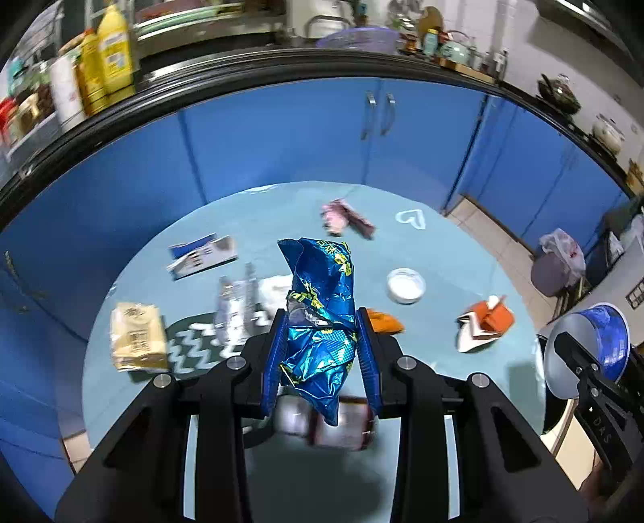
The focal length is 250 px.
Prompt: Compute the depth of the blue wrapper at (318, 313) in camera coordinates. (in inches) Format: JSON
Response: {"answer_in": 4}

Prompt: What's farther from the viewpoint: point (496, 169) or point (222, 186)? Format: JSON
Response: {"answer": "point (496, 169)"}

Prompt: Which sits in front relative to the camera, point (297, 223) or point (320, 438)? Format: JSON
Response: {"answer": "point (320, 438)"}

Prompt: In three-dimensional space, how far apart are point (320, 438) and the blue wrapper at (318, 313) in inches? Format: JSON
Response: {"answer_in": 4}

Prompt: i need the depth for point (529, 274)
(in inches) Format: JSON
Response: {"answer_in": 42}

